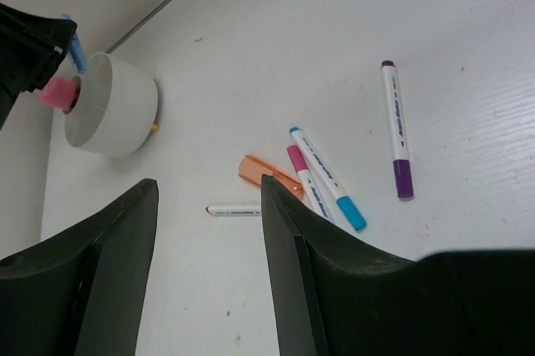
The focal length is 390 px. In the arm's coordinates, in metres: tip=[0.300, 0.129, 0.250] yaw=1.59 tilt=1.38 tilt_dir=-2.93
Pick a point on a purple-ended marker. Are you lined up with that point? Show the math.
Purple-ended marker: pixel (390, 73)
Going straight down, the gripper lands at: (428, 244)
Error right in the image ≈ 0.004 m
Error up in the image ≈ 0.148 m
Image right, in the arm's axes = (cos(yaw), sin(yaw)) = (cos(1.59), sin(1.59)) = (-0.019, 1.000)
Image up, in the arm's axes = (-sin(yaw), cos(yaw)) = (-1.000, -0.019)
Move = error right × image right + error up × image up = 0.004 × (-0.019, 1.000) + 0.148 × (-1.000, -0.019) = (-0.148, 0.001) m
New position = tip + move = (0.300, 0.129) + (-0.148, 0.001) = (0.152, 0.130) m
Distance to move = √((-0.148)² + 0.001²) = 0.148 m
Lined up (within 0.02 m)? 0.148 ≥ 0.02, so no
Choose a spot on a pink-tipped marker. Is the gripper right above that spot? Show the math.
Pink-tipped marker: pixel (294, 156)
Going straight down, the gripper lands at: (428, 244)
Error right in the image ≈ -0.106 m
Error up in the image ≈ 0.099 m
Image right, in the arm's axes = (cos(yaw), sin(yaw)) = (cos(1.59), sin(1.59)) = (-0.019, 1.000)
Image up, in the arm's axes = (-sin(yaw), cos(yaw)) = (-1.000, -0.019)
Move = error right × image right + error up × image up = -0.106 × (-0.019, 1.000) + 0.099 × (-1.000, -0.019) = (-0.097, -0.108) m
New position = tip + move = (0.300, 0.129) + (-0.097, -0.108) = (0.203, 0.021) m
Distance to move = √((-0.097)² + (-0.108)²) = 0.145 m
Lined up (within 0.02 m)? 0.145 ≥ 0.02, so no
